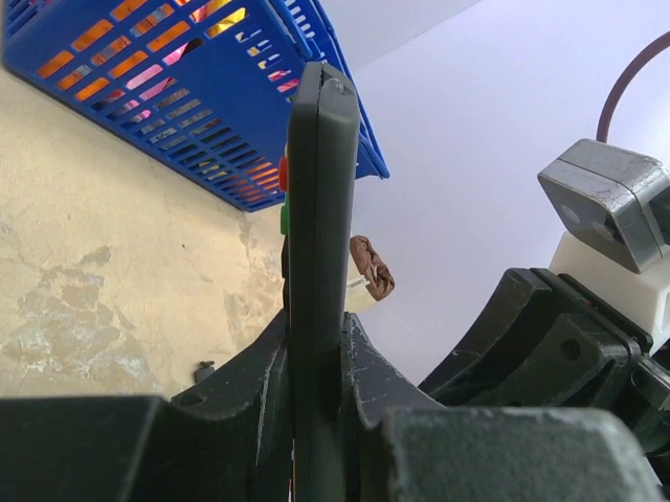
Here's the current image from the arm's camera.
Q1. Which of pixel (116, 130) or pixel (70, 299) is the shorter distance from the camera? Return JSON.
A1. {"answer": "pixel (70, 299)"}

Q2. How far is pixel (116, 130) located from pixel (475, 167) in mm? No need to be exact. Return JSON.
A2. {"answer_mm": 636}

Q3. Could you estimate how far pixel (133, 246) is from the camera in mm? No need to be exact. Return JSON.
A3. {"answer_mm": 357}

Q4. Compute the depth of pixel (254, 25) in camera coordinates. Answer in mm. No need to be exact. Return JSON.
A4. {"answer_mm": 309}

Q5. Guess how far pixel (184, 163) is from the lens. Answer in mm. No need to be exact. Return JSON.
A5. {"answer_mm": 450}

